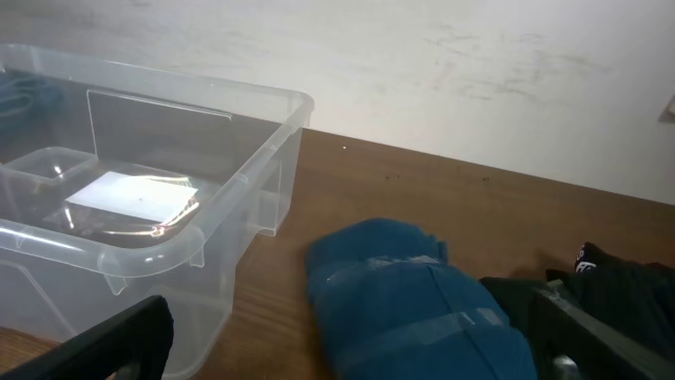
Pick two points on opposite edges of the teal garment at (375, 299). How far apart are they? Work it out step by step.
Physical size ≈ 14.0 cm
Endpoints: (309, 299), (494, 299)
Apparent size = 494 - 309 = 185 px
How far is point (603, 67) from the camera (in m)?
0.486
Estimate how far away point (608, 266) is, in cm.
29.8
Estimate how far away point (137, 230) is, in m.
0.358
